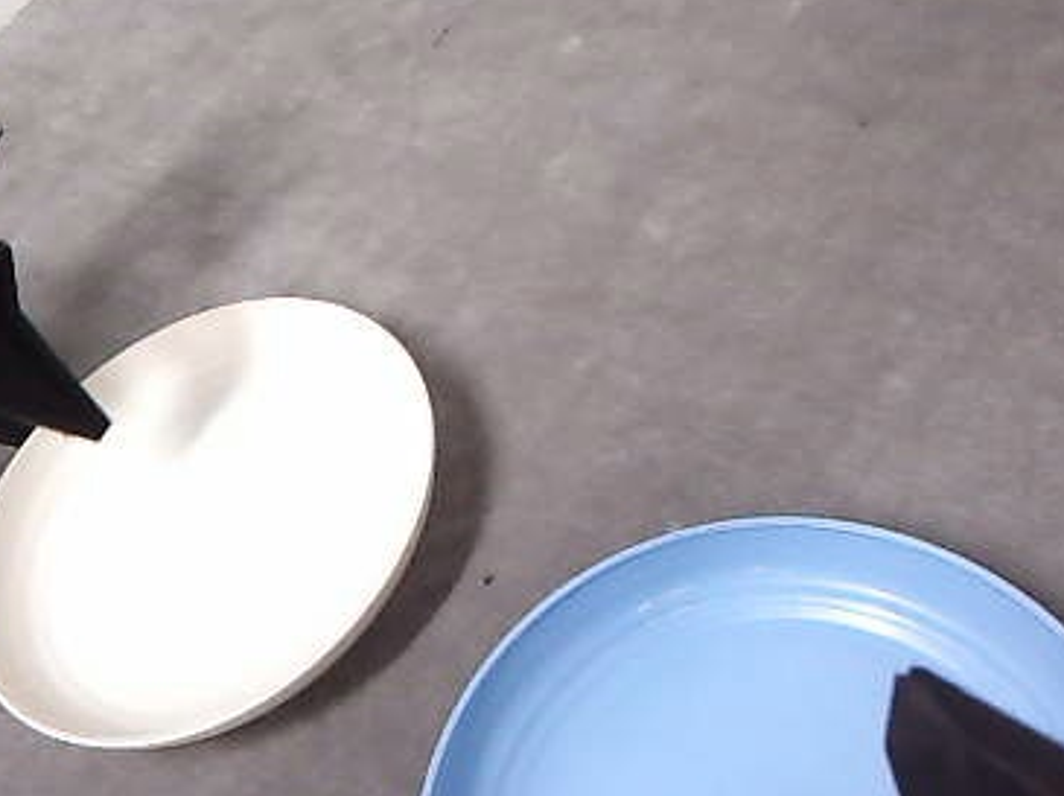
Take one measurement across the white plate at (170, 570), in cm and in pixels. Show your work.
True span ~ 19.5 cm
Edges: (14, 714), (391, 337)
Apparent span = sqrt((391 - 14)**2 + (714 - 337)**2) = 533 px
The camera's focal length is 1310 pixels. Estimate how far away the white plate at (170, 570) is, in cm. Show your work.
Depth = focal length * true span / apparent span = 1310 * 19.5 / 533 = 47.9 cm
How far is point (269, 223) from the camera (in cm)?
63.0
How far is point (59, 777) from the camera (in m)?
0.480
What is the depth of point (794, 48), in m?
0.565
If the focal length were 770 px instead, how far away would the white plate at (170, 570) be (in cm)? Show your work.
Depth = focal length * true span / apparent span = 770 * 19.5 / 533 = 28.2 cm
